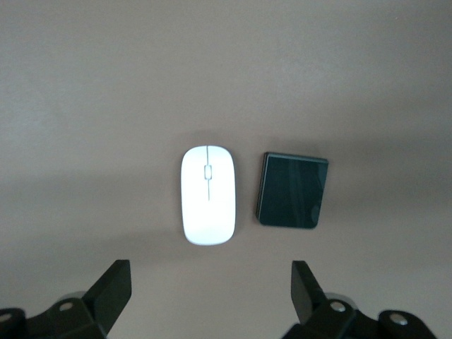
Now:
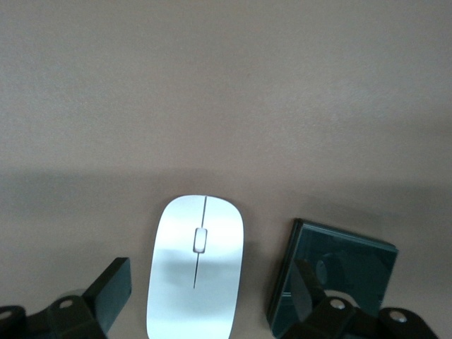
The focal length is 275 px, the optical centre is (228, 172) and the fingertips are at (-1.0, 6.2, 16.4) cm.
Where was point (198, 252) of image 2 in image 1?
[208, 179]
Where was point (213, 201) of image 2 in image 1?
[212, 148]
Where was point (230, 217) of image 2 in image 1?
[224, 156]
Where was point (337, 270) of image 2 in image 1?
[293, 179]
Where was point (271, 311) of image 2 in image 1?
[257, 210]
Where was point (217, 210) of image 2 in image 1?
[215, 152]
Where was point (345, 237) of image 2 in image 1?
[295, 158]
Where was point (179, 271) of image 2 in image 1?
[198, 192]
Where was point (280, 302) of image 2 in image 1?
[262, 203]
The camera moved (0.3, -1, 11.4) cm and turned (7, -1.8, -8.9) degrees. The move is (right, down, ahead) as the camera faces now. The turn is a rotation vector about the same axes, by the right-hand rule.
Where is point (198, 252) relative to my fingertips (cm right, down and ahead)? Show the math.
In image 1: (208, 179)
Lens distortion: small
Corrected for the turn = (208, 179) rotated by (-7, 1.8, 8.9) degrees = (213, 210)
Shift in y = 210 - 252 = -42 px
Pixels from centre = 210 - 172 = 38 px
Depth = (focal length * move down - pixels from centre * move ahead) / shift = (275 * (-1) - 38 * 11.4) / (-42) = (-275 - 433.2) / (-42) = -708.2 / (-42) = 16.9 cm
Right of the camera = (x - centre x) * depth / focal length = (198 - 228) * 16.9 / 275 = -1.8 cm
Down from the camera = (y - centre y) * depth / focal length = (252 - 172) * 16.9 / 275 = 4.9 cm
From the fingertips = (right, down, depth) - fingertips = (-1.8, 4.9, 16.9) - (-1.0, 6.2, 16.4) = (-0.8, -1.3, 0.5) cm
Between the fingers? maybe
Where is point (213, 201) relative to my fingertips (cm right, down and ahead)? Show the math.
In image 1: (212, 148)
Lens distortion: small
Corrected for the turn = (212, 148) rotated by (-7, 1.8, 8.9) degrees = (222, 180)
Shift in y = 180 - 201 = -21 px
Pixels from centre = 180 - 172 = 8 px
Depth = (focal length * move down - pixels from centre * move ahead) / shift = (275 * (-1) - 8 * 11.4) / (-21) = (-275 - 91.2) / (-21) = -366.2 / (-21) = 17.4 cm
Right of the camera = (x - centre x) * depth / focal length = (213 - 228) * 17.4 / 275 = -0.9 cm
Down from the camera = (y - centre y) * depth / focal length = (201 - 172) * 17.4 / 275 = 1.8 cm
From the fingertips = (right, down, depth) - fingertips = (-0.9, 1.8, 17.4) - (-1.0, 6.2, 16.4) = (0.1, -4.4, 1.0) cm
Between the fingers? no
